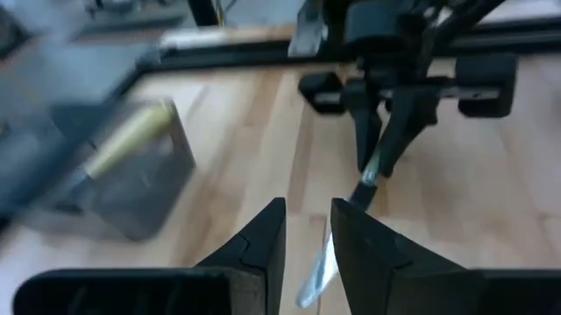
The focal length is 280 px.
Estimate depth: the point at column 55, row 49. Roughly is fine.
3.26 m
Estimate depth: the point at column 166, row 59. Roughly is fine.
0.53 m
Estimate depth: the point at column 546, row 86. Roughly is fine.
0.35 m
